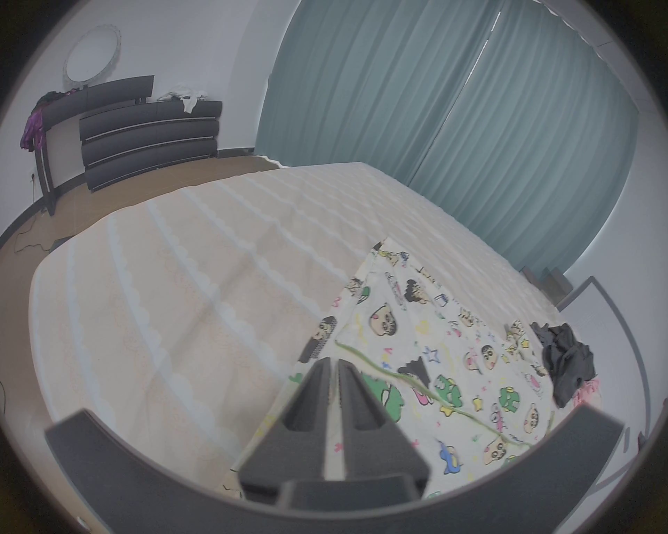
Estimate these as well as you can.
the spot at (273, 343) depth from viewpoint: 0.16 m
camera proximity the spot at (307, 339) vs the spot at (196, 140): the spot at (307, 339)
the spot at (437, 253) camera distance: 0.46 m
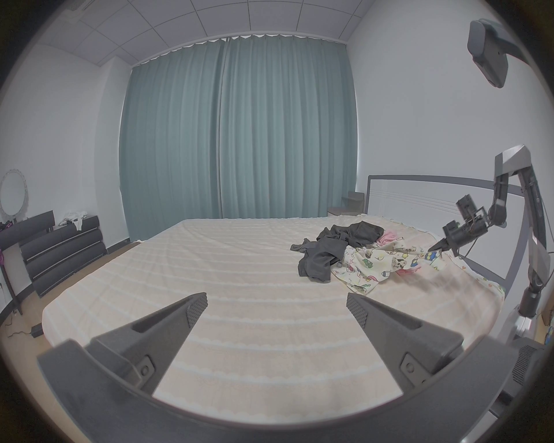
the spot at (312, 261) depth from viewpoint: 0.52 m
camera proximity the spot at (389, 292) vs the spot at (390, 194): the spot at (389, 292)
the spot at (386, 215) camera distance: 1.19 m
